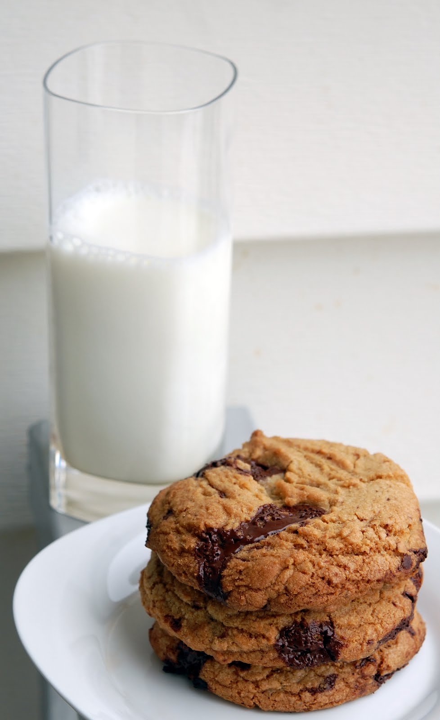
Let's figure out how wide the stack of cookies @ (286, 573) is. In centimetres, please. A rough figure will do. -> 8 centimetres
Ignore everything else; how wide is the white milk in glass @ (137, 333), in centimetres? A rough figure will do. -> 6 centimetres
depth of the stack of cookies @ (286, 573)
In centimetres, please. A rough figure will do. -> 36 centimetres
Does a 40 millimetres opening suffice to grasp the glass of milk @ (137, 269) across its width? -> No
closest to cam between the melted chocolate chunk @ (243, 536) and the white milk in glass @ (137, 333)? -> The melted chocolate chunk
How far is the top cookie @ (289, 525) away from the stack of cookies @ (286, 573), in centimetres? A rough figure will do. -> 2 centimetres
